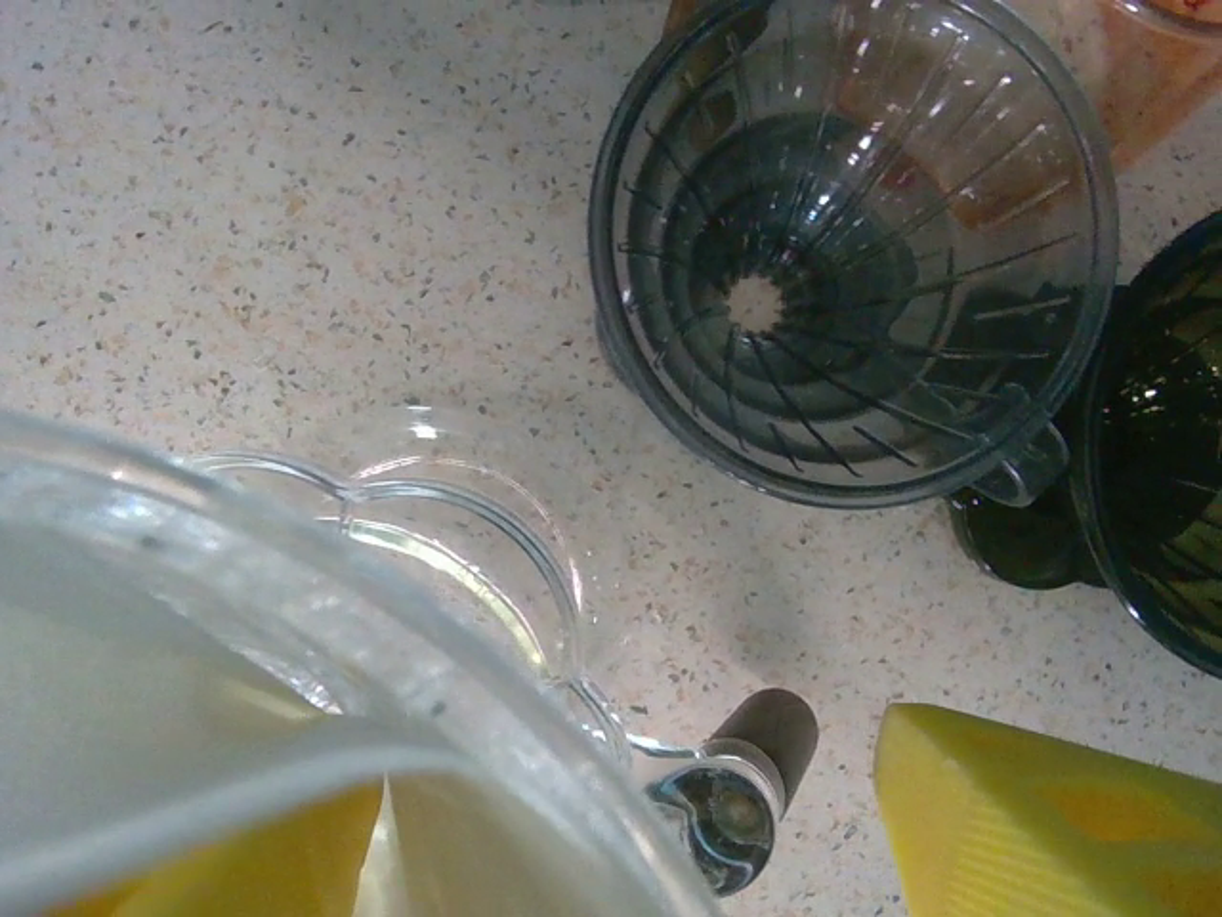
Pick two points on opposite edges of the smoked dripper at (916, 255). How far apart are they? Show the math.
True size ≈ 10.5 cm
Edges: (589, 255), (1116, 255)
Apparent size = 1116 - 589 = 527 px
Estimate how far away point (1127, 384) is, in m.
0.214
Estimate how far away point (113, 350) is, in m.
0.212
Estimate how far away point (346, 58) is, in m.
0.213
